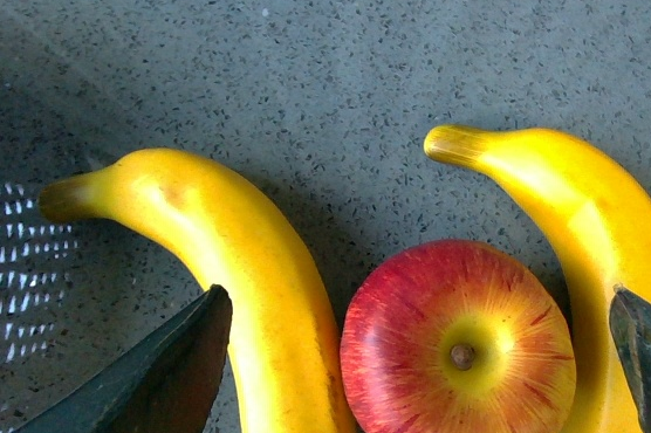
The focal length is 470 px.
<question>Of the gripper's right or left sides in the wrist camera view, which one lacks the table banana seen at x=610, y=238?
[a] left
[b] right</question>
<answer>[a] left</answer>
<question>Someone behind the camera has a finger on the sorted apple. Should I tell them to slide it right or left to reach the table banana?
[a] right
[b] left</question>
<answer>[a] right</answer>
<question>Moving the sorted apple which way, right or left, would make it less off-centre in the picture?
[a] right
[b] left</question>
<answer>[b] left</answer>
